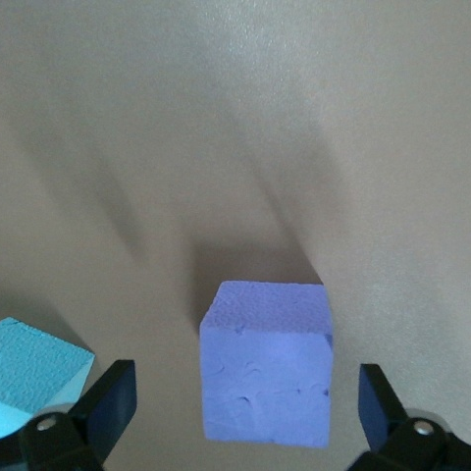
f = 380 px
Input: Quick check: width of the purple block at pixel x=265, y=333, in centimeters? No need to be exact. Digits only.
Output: 6
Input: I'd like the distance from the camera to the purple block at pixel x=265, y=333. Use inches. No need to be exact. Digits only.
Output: 6
